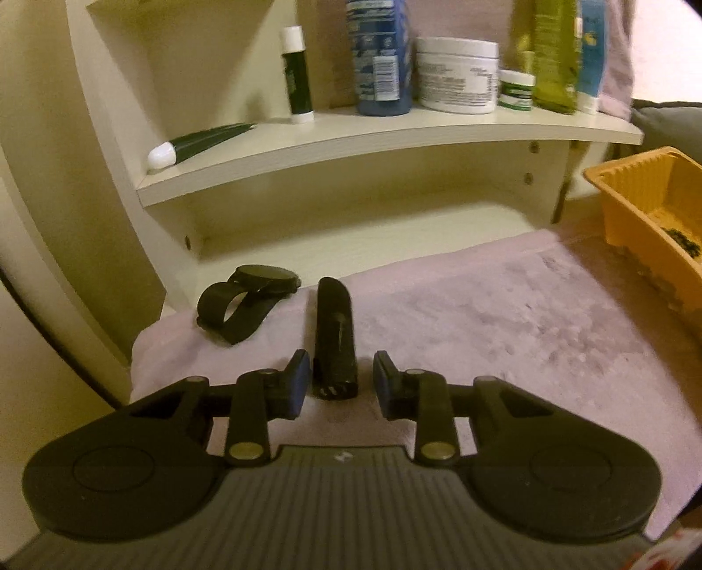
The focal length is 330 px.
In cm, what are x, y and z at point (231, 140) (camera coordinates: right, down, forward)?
(-7.5, -8.9, 19.6)

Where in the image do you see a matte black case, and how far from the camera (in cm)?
(334, 337), 16.5 cm

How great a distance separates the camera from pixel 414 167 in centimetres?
29.2

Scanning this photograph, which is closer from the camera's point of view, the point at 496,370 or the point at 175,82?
the point at 496,370

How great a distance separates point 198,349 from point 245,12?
0.775 ft

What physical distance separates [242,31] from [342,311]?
211 mm

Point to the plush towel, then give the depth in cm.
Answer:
(505, 333), 17.3 cm

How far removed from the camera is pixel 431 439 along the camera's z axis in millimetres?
64

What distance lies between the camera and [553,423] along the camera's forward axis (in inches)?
2.39

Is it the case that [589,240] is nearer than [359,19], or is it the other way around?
[359,19]

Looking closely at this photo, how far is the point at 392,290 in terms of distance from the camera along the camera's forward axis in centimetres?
20.7

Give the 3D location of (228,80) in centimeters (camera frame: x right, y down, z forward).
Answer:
(-8.7, -14.6, 20.5)

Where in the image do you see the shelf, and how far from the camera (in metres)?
(351,145), 0.176 metres

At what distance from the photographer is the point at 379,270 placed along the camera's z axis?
0.223 metres

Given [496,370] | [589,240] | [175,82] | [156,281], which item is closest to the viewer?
[496,370]

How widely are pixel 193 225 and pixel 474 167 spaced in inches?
10.71

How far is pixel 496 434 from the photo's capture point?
0.062 metres

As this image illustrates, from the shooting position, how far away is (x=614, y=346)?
0.152 metres

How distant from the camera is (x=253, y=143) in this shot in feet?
0.595

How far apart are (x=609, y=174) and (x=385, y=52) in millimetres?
218
